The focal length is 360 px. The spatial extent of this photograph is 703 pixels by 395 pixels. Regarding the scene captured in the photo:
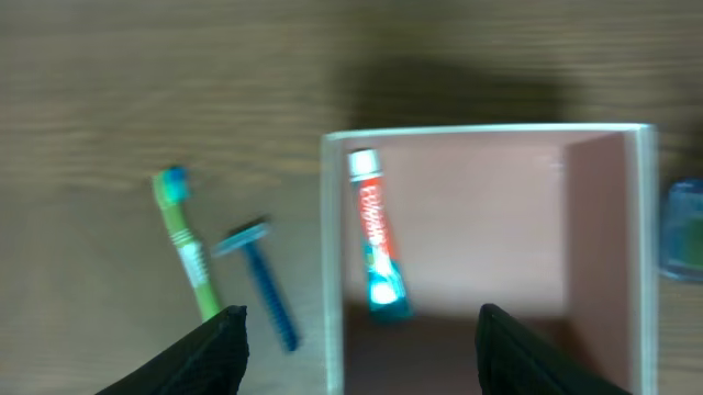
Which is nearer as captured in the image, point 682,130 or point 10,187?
point 682,130

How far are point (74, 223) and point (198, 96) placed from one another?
0.17 meters

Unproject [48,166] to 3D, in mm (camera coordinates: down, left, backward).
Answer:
(-30, 282, -326)

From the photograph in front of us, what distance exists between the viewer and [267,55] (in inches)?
12.32

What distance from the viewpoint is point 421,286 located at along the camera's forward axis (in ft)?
1.01

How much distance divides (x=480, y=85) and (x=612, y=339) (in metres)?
0.22

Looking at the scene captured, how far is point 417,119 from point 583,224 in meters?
0.15

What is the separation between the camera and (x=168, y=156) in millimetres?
320

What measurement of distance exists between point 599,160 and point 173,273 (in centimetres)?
35.8

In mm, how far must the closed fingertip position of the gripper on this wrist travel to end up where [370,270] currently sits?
215

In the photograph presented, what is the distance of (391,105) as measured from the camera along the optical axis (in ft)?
1.01

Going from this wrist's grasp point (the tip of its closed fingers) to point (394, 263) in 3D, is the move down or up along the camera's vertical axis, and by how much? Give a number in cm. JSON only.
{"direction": "down", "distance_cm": 2.3}

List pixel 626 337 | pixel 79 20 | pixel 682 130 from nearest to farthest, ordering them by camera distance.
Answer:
pixel 626 337 < pixel 682 130 < pixel 79 20

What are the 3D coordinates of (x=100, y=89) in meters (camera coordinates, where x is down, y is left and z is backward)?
(-0.099, 0.231, -0.322)

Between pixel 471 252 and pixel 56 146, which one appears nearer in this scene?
pixel 471 252

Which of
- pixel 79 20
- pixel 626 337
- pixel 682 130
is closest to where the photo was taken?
pixel 626 337

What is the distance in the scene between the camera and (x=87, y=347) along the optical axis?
328 mm

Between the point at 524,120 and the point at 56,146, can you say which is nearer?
the point at 524,120

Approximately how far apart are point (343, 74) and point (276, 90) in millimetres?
61

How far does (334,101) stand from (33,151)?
0.28 m

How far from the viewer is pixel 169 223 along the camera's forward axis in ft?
1.05

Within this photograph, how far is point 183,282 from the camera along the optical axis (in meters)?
0.32

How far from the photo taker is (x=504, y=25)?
30.2 centimetres

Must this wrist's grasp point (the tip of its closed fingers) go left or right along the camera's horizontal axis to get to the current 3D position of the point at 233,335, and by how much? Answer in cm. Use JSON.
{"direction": "left", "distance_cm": 3.0}

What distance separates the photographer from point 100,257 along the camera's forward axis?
32.5 cm

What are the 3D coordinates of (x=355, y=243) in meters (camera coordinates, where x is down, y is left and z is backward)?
(0.039, -0.001, -0.312)

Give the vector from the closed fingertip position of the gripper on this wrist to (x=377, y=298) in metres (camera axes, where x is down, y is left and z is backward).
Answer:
(0.054, -0.022, -0.216)
